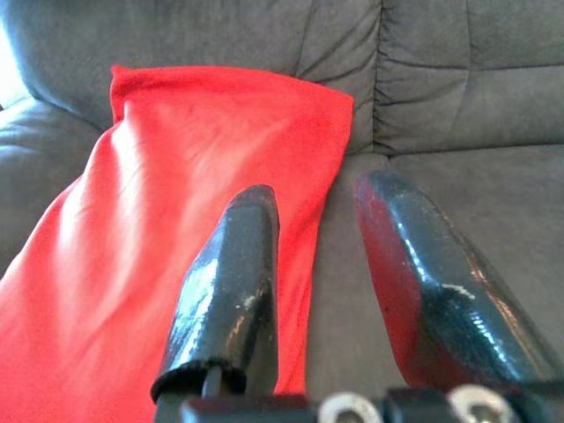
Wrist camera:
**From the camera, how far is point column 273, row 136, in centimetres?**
around 46.0 centimetres

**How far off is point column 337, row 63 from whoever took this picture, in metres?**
around 0.581 metres

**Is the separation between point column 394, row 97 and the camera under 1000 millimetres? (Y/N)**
Y

